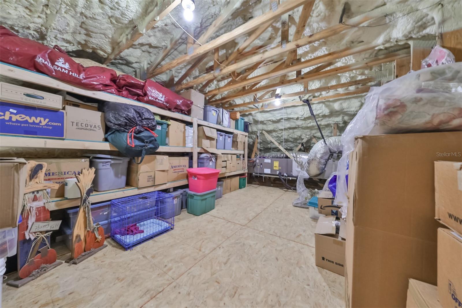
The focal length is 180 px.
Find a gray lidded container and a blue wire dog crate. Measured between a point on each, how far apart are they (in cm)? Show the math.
Gray lidded container: at (108, 171), depth ≈ 182.0 cm
Blue wire dog crate: at (141, 217), depth ≈ 197.0 cm
Offset in the image plane ≈ 58.2 cm
Depth offset = 197.0 − 182.0 = 15.0 cm
Straight-line distance = √(offset in the image plane² + depth offset²) = √(58.2² + 15.0²) = 60.1 cm
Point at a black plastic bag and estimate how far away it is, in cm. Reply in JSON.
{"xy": [127, 117], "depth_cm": 181.5}
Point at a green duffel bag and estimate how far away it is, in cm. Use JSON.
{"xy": [134, 142], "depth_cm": 182.2}
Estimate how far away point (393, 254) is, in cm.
84.0
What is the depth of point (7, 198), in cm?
84.9
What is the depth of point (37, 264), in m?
1.299
